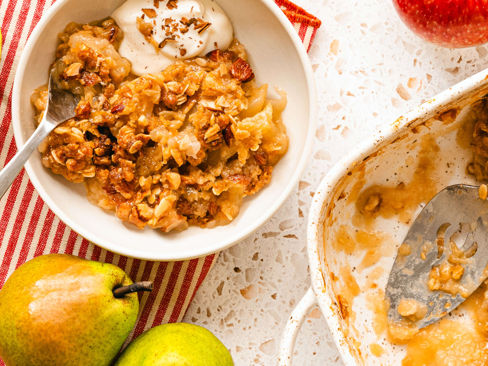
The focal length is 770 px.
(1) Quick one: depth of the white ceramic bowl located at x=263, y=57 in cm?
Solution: Somewhere near 43.9 cm.
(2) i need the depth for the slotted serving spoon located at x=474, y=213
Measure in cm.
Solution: I'd say 43.7 cm.
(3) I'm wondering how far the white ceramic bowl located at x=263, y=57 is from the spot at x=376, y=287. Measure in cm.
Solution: It comes to 14.9 cm.
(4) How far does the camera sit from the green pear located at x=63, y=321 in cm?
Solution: I'd estimate 39.5 cm.
